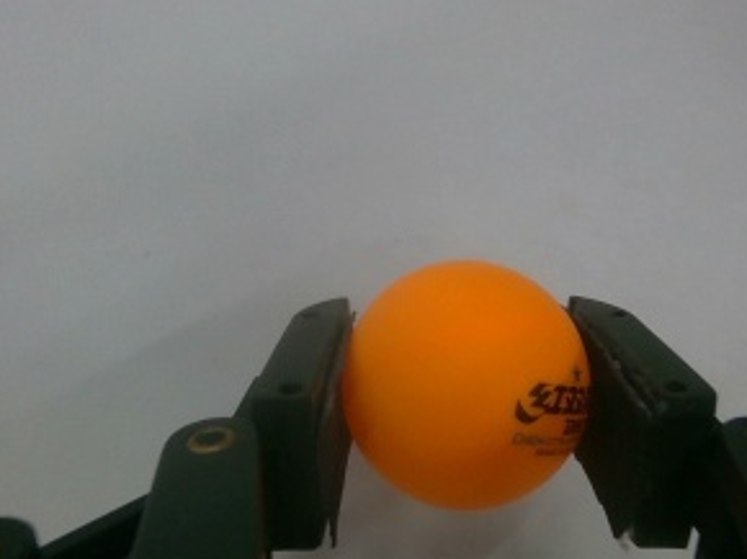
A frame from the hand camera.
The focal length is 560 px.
> What's the actual width across the orange ball seen at (467, 372)? Answer in mm. No need to be exact.
35
